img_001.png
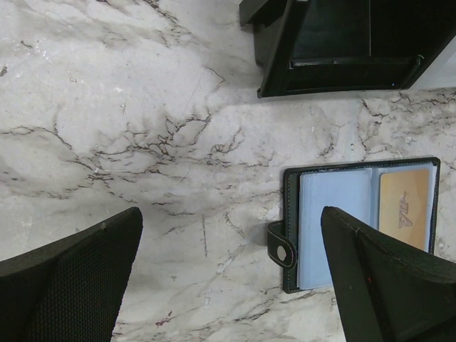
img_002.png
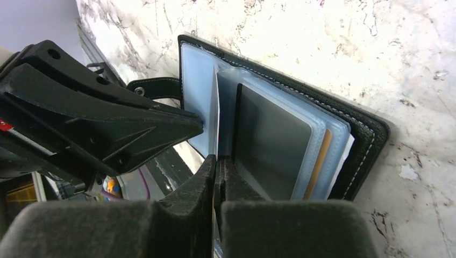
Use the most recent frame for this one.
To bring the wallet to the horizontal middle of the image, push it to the left.
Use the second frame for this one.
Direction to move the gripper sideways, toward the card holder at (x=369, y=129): right.
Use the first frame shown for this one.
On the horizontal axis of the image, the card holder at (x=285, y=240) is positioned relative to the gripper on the right.
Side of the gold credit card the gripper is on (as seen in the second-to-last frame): left
